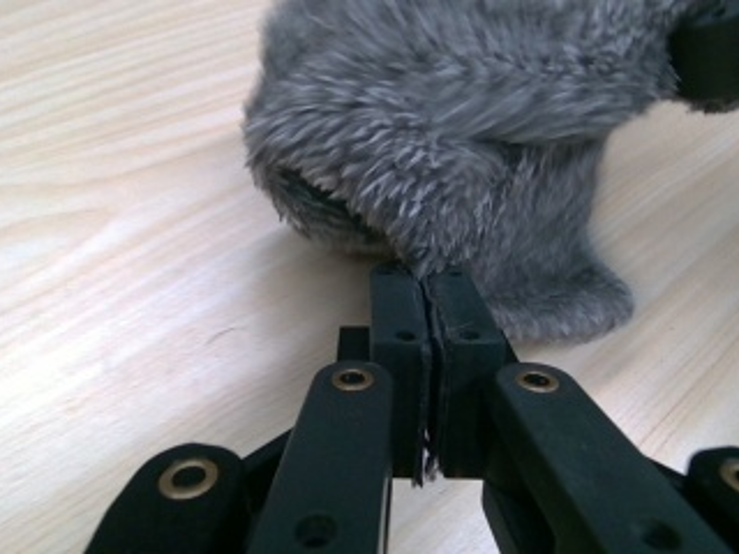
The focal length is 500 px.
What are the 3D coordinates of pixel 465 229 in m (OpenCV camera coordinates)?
(0.020, -0.010, 0.106)

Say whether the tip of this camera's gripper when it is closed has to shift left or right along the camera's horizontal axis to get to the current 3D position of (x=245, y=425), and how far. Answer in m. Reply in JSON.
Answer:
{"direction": "left", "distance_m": 0.045}

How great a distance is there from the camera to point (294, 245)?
0.17m

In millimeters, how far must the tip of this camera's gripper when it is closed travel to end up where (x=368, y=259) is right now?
64

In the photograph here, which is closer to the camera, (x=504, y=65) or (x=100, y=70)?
(x=504, y=65)

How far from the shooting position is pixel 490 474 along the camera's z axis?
77 millimetres

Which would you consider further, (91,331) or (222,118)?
(222,118)

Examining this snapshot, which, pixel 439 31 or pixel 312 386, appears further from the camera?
pixel 439 31

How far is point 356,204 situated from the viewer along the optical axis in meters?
0.09

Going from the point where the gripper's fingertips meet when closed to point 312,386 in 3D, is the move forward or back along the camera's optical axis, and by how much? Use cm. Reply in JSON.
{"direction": "back", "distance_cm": 4.2}

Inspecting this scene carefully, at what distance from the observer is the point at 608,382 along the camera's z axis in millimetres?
165

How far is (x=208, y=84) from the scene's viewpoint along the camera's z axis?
8.21 inches

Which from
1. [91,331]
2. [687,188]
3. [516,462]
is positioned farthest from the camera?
[687,188]

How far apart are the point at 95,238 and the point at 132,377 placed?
0.05m

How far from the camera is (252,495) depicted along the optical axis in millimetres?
64

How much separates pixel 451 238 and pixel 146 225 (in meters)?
0.11

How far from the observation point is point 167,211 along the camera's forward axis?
0.17 metres

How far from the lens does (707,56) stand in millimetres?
100

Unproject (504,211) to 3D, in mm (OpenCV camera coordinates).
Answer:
(31, -15, 115)

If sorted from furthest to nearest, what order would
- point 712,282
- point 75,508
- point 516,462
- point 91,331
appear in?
point 712,282
point 91,331
point 75,508
point 516,462

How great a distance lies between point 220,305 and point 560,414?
0.12m

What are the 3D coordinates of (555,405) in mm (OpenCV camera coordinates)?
(25, 17, 67)

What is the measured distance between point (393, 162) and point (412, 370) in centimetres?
4.2

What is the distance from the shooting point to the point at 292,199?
116mm

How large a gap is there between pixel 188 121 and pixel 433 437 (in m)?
0.16

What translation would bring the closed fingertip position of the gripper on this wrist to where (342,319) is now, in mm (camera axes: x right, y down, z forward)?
(-19, 6, 48)

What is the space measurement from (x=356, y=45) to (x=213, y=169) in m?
0.09
